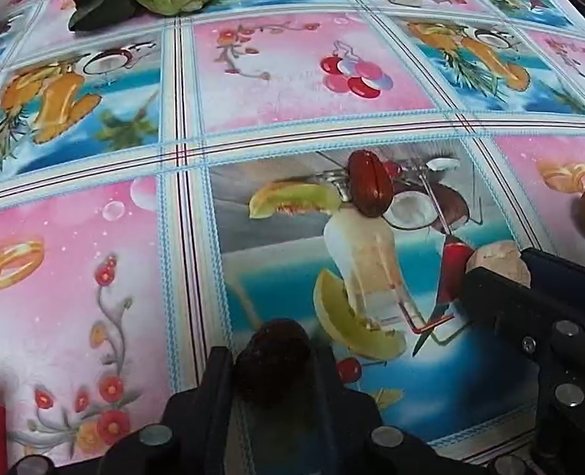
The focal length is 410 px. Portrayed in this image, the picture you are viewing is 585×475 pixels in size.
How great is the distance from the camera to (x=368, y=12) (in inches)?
10.88

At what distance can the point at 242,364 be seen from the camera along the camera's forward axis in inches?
4.46

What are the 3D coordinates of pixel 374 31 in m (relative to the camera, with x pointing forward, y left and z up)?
(0.257, -0.058, 0.144)

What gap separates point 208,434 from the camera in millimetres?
78

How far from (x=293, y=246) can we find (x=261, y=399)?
59 millimetres

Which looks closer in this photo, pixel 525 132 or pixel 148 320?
pixel 148 320

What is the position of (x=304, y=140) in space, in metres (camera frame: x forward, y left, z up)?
(0.185, -0.006, 0.045)

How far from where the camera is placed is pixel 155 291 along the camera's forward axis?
139mm

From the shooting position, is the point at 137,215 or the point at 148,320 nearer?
the point at 148,320

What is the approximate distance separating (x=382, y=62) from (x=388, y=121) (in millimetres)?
60

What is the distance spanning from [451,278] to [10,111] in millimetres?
262

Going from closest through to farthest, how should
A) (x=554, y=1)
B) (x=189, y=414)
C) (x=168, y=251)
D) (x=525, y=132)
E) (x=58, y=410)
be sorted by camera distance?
(x=189, y=414) < (x=58, y=410) < (x=168, y=251) < (x=525, y=132) < (x=554, y=1)

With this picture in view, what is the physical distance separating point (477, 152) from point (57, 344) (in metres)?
0.204

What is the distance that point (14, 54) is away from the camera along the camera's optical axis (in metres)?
0.248

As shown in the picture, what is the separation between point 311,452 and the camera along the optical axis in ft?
0.364

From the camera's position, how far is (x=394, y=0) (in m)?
0.290

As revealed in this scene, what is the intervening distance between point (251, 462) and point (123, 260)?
8.7 cm

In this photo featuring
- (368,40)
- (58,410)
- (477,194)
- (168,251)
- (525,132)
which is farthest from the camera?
(368,40)

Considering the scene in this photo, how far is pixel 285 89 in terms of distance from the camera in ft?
0.684

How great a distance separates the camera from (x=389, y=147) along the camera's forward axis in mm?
185

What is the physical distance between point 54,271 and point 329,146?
0.130m

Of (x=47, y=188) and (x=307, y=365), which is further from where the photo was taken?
(x=47, y=188)

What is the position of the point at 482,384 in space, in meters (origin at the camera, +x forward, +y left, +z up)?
(0.123, -0.066, -0.049)
